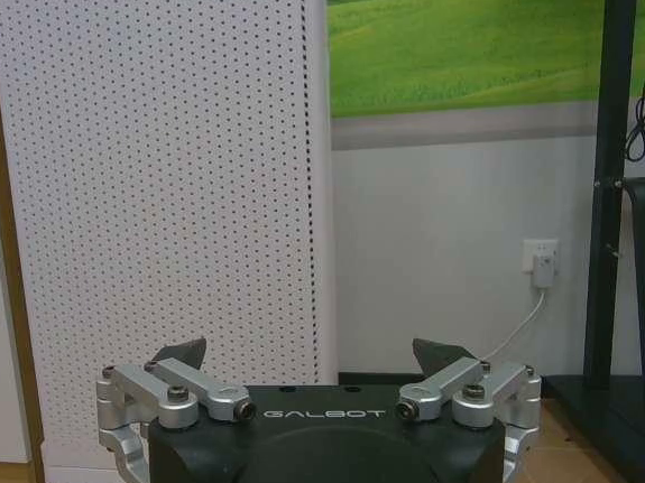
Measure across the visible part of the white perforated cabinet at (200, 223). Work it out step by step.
Physical size ~ 53.1 cm
Edges: (18, 231), (326, 219)
Size in pixels = sqrt((326 - 18)**2 + (231 - 219)**2) = 308 px
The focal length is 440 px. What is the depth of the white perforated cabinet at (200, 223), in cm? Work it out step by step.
Distance from the camera = focal length * physical size / size in pixels = 440 * 53.1 / 308 = 75.9 cm
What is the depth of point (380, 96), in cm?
112.6
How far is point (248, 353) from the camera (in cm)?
73.2
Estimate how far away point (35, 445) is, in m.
0.869
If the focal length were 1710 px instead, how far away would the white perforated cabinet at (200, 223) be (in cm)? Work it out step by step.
Distance from the camera = focal length * physical size / size in pixels = 1710 * 53.1 / 308 = 294.8 cm
